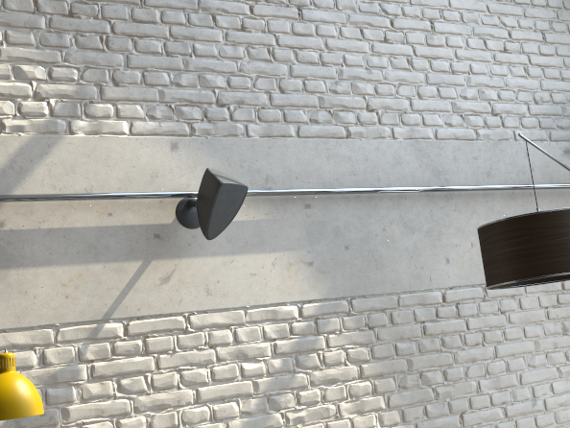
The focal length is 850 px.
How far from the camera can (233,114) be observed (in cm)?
397

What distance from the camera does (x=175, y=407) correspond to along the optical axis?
3589 millimetres

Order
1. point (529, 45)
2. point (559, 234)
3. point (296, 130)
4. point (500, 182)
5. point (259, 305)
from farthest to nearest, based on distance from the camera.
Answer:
point (529, 45)
point (500, 182)
point (296, 130)
point (259, 305)
point (559, 234)

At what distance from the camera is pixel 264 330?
150 inches

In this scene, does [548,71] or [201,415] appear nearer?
[201,415]

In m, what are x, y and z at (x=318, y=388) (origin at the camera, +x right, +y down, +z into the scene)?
(0.15, 0.79, 3.88)

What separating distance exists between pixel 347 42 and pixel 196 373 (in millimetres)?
1840

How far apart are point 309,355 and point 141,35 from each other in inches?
64.3

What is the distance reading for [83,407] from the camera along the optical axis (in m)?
3.43

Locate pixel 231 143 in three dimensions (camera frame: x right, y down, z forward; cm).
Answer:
(-24, -33, 394)

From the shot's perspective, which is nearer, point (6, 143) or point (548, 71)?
point (6, 143)

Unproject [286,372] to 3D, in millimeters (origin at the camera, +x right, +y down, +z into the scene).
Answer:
(8, 710, 3831)

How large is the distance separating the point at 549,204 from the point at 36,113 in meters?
2.78

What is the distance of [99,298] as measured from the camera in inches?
139

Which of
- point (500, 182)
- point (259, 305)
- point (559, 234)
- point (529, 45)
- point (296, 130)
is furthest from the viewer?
point (529, 45)

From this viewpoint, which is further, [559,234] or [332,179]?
[332,179]

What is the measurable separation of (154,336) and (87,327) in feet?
0.90

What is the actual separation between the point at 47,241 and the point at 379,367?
1.62 m

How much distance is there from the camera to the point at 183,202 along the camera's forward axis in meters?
3.77

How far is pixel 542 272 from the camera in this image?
3408mm

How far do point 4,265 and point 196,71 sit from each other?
1.22 metres

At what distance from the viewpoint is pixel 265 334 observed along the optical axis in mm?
3816

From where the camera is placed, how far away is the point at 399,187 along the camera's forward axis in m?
4.23
